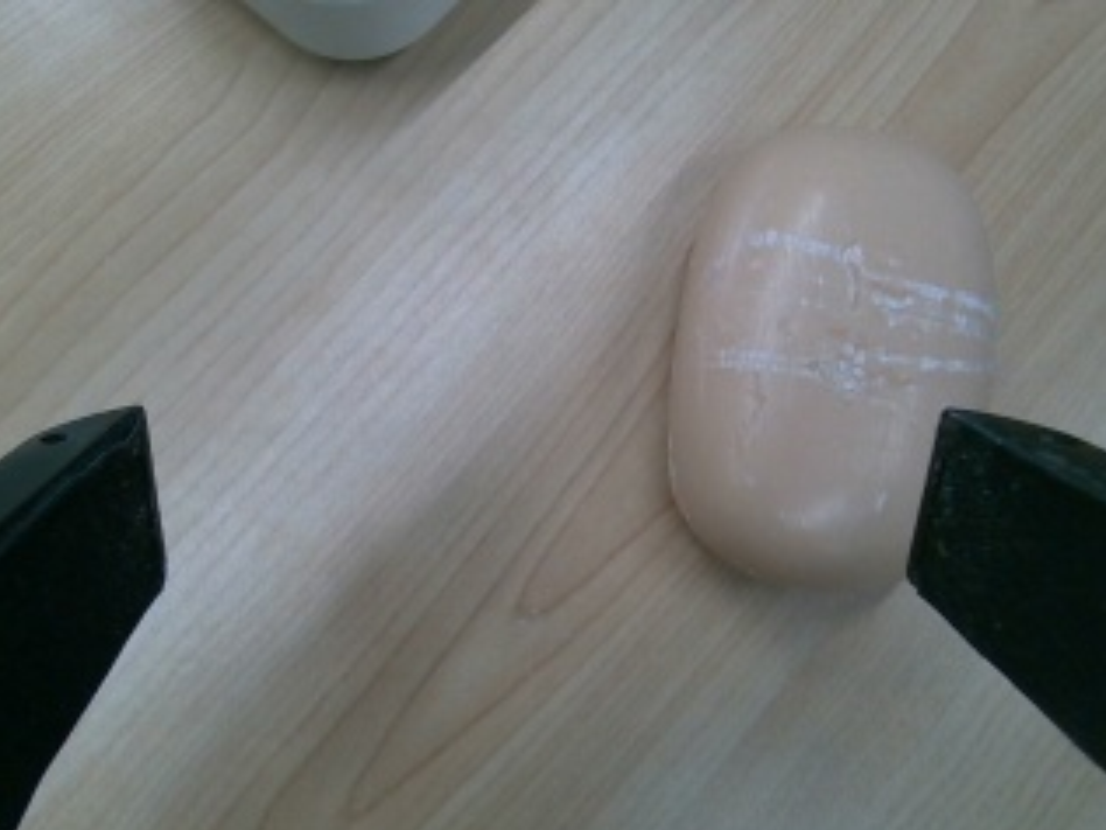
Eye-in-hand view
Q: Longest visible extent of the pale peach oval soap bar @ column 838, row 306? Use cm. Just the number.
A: 8.8
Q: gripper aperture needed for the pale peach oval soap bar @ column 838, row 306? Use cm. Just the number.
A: 5.5
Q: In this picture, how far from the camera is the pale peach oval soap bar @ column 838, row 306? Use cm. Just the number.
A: 13.5
